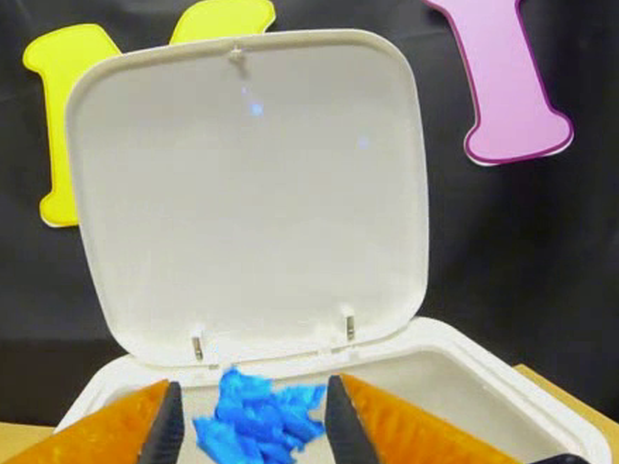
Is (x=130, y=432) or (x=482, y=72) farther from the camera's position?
(x=482, y=72)

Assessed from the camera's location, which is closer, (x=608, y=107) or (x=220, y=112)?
(x=220, y=112)

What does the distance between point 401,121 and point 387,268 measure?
0.089 meters

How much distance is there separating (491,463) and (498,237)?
0.514 m

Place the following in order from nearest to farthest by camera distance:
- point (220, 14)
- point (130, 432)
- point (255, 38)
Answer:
point (130, 432) < point (255, 38) < point (220, 14)

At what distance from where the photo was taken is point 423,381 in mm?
223

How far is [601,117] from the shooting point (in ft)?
1.712

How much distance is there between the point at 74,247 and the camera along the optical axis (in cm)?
50.4

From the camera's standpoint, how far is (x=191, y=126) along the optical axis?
8.15 inches

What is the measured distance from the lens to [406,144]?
0.747 feet

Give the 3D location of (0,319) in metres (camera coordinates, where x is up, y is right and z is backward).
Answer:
(-0.143, -0.403, -0.487)

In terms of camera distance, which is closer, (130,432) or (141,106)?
(130,432)

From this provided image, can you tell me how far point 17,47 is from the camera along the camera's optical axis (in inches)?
18.50

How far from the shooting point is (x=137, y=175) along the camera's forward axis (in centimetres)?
20.8

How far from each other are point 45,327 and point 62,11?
0.486 metres

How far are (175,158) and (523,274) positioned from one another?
0.500 m

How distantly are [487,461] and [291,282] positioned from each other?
16.0cm

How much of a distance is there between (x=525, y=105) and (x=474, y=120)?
7.9 centimetres

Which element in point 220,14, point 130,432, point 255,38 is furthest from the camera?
point 220,14

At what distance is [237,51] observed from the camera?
0.200m

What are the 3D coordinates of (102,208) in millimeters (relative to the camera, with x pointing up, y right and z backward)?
(12, -104, -209)

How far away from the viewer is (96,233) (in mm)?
212

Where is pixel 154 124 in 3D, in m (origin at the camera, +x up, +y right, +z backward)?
(0.059, -0.075, -0.203)
